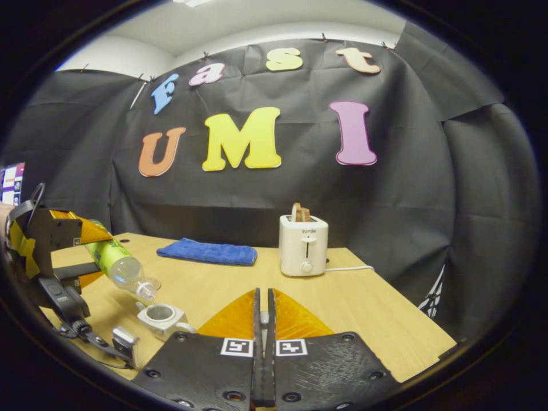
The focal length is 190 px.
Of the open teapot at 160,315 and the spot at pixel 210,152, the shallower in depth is the open teapot at 160,315.
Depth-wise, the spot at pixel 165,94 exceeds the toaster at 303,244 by 14.0 inches.
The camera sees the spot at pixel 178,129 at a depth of 31.1 inches.
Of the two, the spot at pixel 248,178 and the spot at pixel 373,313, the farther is the spot at pixel 248,178.
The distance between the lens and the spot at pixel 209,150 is 29.9 inches.
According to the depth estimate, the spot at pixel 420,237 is 21.6 inches from the camera.
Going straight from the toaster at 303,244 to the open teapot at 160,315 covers 14.8 inches.
